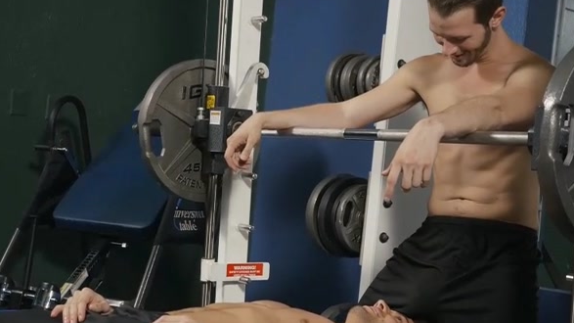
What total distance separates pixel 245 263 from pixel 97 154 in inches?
39.5

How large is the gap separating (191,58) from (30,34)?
0.70 metres

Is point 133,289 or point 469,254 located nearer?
point 469,254

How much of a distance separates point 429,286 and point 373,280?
0.34 meters

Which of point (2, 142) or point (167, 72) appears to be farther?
point (2, 142)

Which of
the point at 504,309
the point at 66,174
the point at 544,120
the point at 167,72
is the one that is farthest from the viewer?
the point at 66,174

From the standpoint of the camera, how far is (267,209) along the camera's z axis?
11.7ft

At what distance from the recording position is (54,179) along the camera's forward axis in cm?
347

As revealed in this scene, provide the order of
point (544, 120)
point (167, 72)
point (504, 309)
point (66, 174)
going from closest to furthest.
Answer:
point (544, 120), point (504, 309), point (167, 72), point (66, 174)

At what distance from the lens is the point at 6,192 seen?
3.55 metres

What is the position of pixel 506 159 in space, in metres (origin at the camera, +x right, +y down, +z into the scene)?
(0.61, -0.01, 2.41)

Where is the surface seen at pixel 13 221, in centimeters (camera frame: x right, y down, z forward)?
(-114, 25, 354)

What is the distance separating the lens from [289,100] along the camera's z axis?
3621mm

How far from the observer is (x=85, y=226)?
331 cm

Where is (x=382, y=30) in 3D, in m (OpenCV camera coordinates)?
(0.40, -0.55, 3.62)

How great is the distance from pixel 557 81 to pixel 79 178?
2.12 m

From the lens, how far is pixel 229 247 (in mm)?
2918

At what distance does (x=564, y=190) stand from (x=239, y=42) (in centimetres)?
138

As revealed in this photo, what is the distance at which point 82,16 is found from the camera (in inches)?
145

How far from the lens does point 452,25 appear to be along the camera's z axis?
2.29 metres

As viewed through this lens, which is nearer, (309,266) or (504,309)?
(504,309)

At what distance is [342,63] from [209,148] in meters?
0.63

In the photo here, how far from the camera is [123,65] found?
3.81 m
